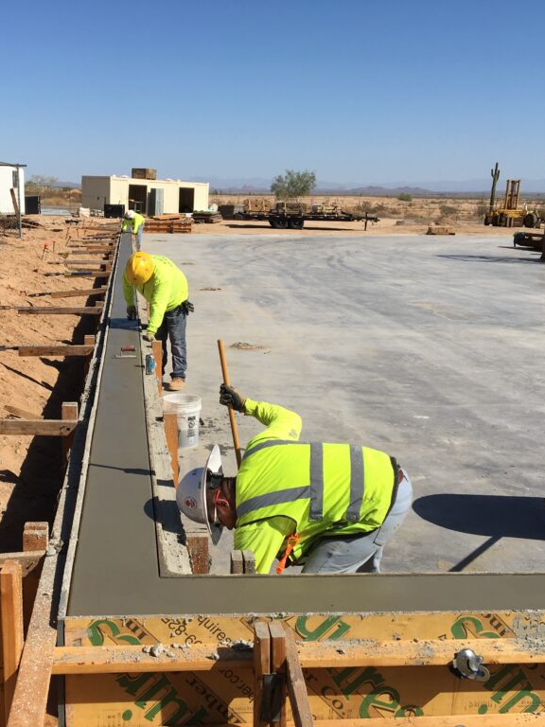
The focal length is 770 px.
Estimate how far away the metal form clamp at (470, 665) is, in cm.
273.4
